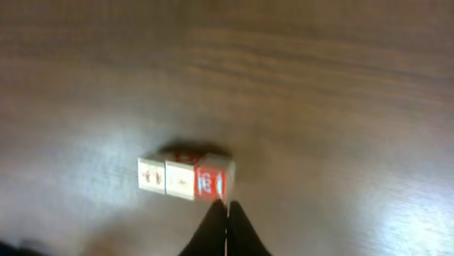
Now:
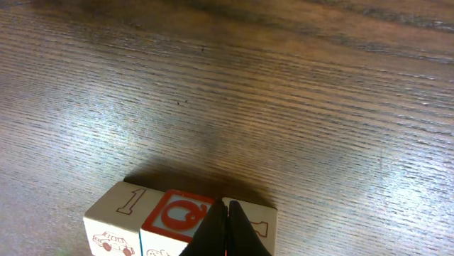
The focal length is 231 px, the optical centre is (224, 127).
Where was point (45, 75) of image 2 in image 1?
[124, 92]
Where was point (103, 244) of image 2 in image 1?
[146, 175]
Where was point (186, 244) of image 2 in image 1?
[186, 165]
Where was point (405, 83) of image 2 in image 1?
[276, 89]
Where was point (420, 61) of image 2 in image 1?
[279, 80]
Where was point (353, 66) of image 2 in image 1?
[256, 83]
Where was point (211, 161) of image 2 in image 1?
[201, 132]
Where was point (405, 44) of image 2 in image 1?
[272, 74]
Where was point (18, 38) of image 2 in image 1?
[115, 76]
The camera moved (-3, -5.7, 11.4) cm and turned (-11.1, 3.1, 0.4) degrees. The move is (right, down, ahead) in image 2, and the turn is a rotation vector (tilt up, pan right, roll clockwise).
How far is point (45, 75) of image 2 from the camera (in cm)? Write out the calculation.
Same point in image 1: (124, 92)
Lens distortion: small
Without the rotation = (124, 92) rotated by (11.1, -3.1, -0.4) degrees = (103, 43)
Disparity in x = 103 - 45 = 58 px
Pixels from centre = 103 - 224 = -121 px
Depth = (focal length * move right - pixels from centre * move ahead) / disparity = (231 * (-3) - (-121) * 11.4) / 58 = (-693 - (-1379.4)) / 58 = 686.4 / 58 = 11.8 cm
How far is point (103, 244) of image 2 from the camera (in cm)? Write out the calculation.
Same point in image 1: (146, 175)
Lens distortion: small
Without the rotation = (146, 175) rotated by (11.1, -3.1, -0.4) degrees = (134, 131)
Disparity in y = 131 - 244 = -113 px
Pixels from centre = 131 - 127 = 4 px
Depth = (focal length * move down - pixels from centre * move ahead) / disparity = (231 * (-5.7) - 4 * 11.4) / (-113) = (-1316.7 - 45.6) / (-113) = -1362.3 / (-113) = 12.1 cm
